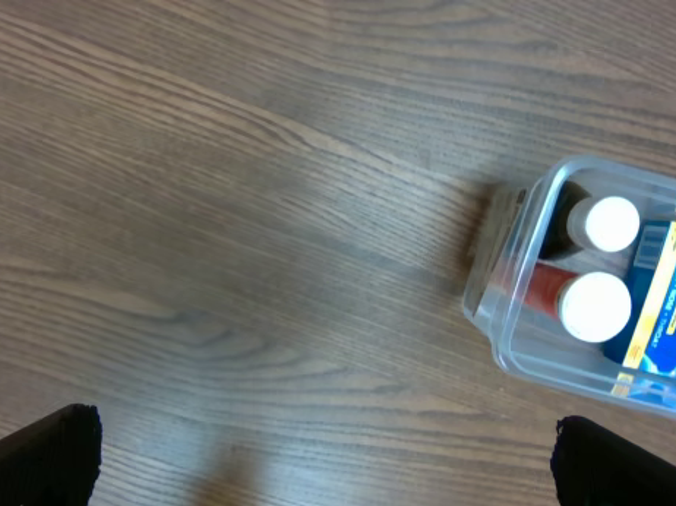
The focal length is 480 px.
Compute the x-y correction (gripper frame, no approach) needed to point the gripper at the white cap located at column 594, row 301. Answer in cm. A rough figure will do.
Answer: 13cm to the right / 4cm down.
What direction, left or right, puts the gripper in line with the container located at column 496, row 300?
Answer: Right.
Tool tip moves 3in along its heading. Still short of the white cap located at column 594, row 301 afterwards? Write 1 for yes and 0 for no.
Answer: 1
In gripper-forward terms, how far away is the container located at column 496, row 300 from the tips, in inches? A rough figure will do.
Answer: 7in.
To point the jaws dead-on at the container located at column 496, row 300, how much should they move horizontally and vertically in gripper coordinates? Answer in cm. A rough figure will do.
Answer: 10cm to the right / 7cm down.
